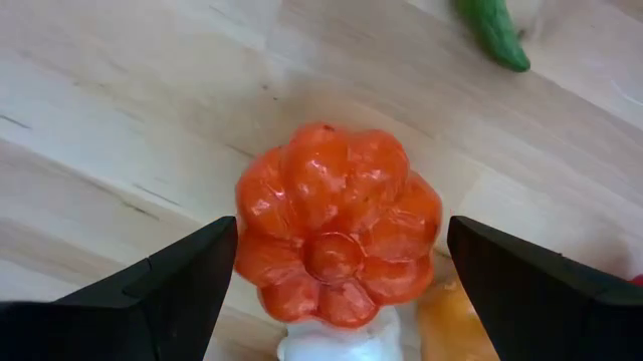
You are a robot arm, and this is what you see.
how much do we shift the wrist sideways to center the fingers on the orange-red toy pumpkin near column 337, row 236
(Unit: centimeters) Answer: Left: 0.5 cm
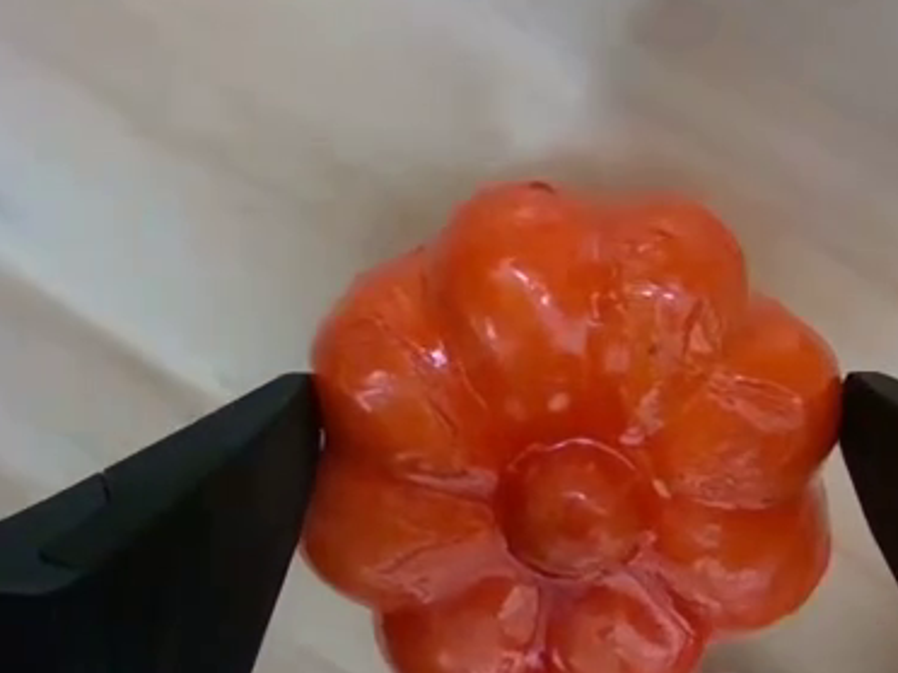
how much do we shift the wrist sideways to center the fingers on the orange pumpkin
(Unit: centimeters) Answer: Left: 0.5 cm
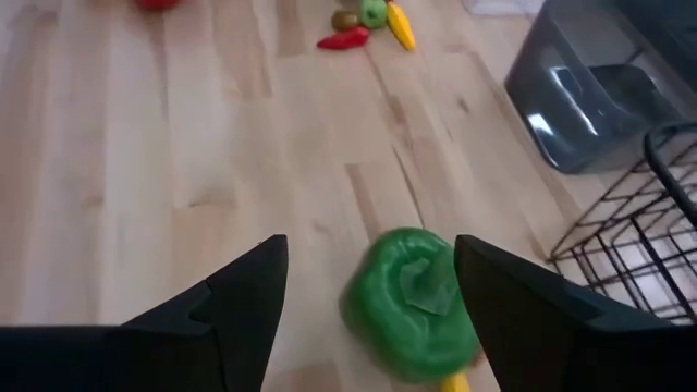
how much do we shift the wrist sideways to center the fingers on the green bell pepper near column 408, row 299
(Unit: centimeters) Answer: Right: 1.9 cm
